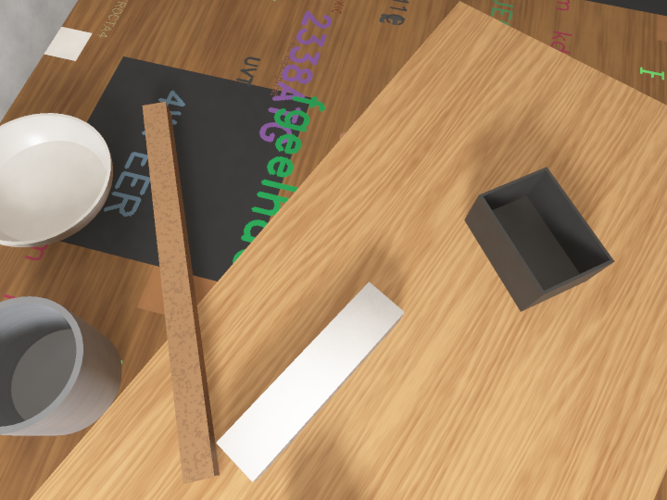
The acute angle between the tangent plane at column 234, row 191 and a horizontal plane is 0 deg.
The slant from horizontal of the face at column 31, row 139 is 56 deg.
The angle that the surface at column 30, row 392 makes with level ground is 0 deg.
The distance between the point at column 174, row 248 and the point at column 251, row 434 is 134 mm.
